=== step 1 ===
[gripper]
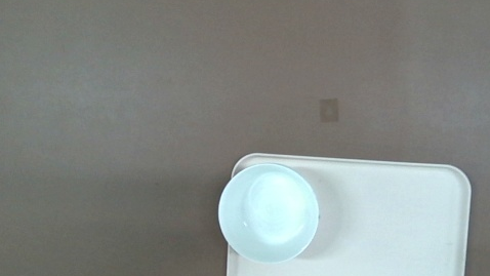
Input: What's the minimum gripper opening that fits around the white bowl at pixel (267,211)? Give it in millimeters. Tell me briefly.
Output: I'd put it at 121 mm.
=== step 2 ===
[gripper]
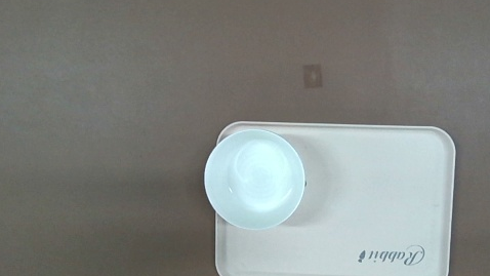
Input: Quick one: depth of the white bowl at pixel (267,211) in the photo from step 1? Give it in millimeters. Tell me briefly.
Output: It's about 508 mm away.
